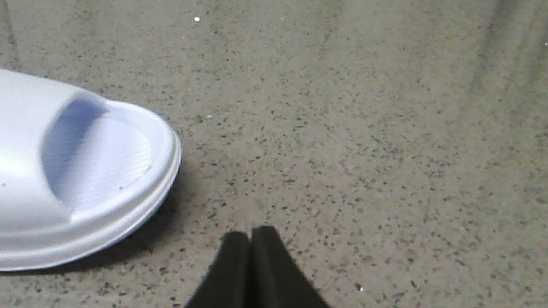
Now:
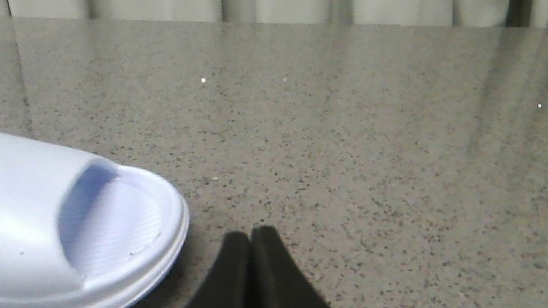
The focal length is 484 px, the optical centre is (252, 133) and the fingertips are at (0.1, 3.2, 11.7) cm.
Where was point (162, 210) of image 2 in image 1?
[153, 145]
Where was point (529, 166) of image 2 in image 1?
[534, 103]
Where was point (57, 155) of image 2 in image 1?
[39, 87]
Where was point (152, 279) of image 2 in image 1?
[142, 213]
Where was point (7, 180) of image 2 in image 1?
out of view
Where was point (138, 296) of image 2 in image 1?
[128, 230]
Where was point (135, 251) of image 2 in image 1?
[125, 185]
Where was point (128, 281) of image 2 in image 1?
[117, 215]
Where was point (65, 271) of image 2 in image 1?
[50, 204]
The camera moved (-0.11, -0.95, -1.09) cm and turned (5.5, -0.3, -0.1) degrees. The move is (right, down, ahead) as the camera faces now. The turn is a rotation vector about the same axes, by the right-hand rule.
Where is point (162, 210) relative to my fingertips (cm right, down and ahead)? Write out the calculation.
Match in image 1: (153, 145)
Lens distortion: small
Corrected for the turn = (153, 145) rotated by (-5.5, 0.3, 0.1) degrees = (155, 192)
Shift in y = 192 − 210 = -18 px
Pixels from centre = 192 − 133 = 59 px
Depth = (focal length × move down − pixels from centre × move ahead) / shift = (484 × (-0.95) − 59 × (-1.09)) / (-18) = (-459.8 − (-64.31)) / (-18) = -395.49 / (-18) = 22.0 cm
Right of the camera = (x − centre x) × depth / focal length = (162 − 252) × 22.0 / 484 = -4.1 cm
Down from the camera = (y − centre y) × depth / focal length = (210 − 133) × 22.0 / 484 = 3.5 cm
Offset = (right, down, depth) − fingertips = (-4.1, 3.5, 22.0) − (0.1, 3.2, 11.7) = (-4.2, 0.3, 10.3) cm
Between the fingers? no
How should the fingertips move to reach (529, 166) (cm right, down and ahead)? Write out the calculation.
Match in image 1: (534, 103)
Lens distortion: small, but the parallax is too slight for a reliable depth
Depth ≈ 30.8 cm
Right of the camera ≈ 17.4 cm
Down from the camera ≈ 2.0 cm
Offset = (right, down, depth) − fingertips = (17.4, 2.0, 30.8) − (0.1, 3.2, 11.7) = (17.3, -1.2, 19.1) cm
Between the fingers? no
